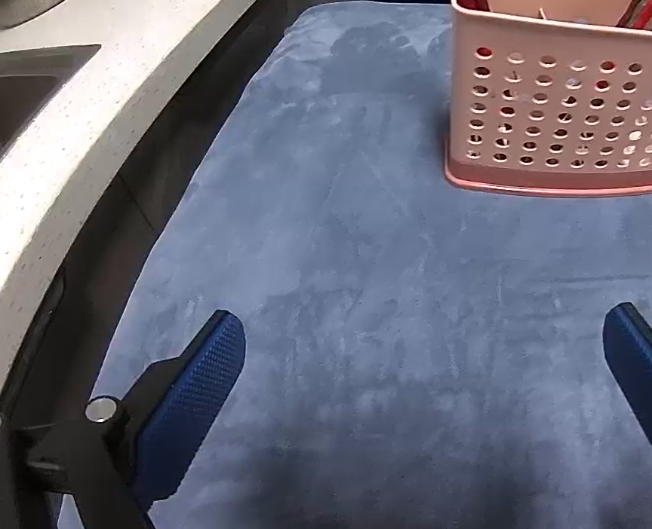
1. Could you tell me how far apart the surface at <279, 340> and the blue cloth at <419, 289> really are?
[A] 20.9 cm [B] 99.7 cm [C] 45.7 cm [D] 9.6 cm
D
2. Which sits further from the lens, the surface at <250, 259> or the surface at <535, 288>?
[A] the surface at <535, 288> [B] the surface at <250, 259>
B
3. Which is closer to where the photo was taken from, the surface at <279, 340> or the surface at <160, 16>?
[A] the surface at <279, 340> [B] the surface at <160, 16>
A
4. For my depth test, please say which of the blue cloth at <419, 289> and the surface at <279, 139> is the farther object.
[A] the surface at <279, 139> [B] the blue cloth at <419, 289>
A
